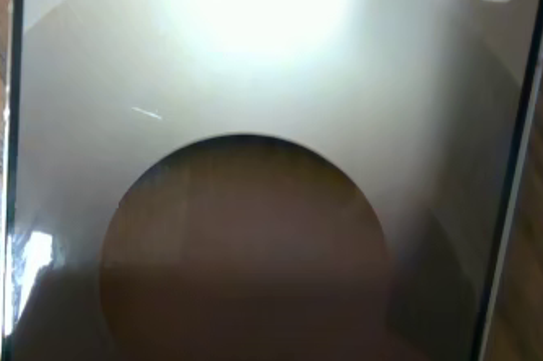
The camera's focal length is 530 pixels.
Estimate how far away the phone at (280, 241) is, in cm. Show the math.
Actual size ≈ 8.2 cm
Endpoints: (5, 233), (502, 248)
Apparent size = √((502 - 5)² + (248 - 233)²) = 497 px
Depth = focal length × actual size / apparent size = 530 × 8.2 / 497 = 8.7 cm
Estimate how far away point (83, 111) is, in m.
0.082
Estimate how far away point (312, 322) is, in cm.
8.9
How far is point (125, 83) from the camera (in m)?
0.081
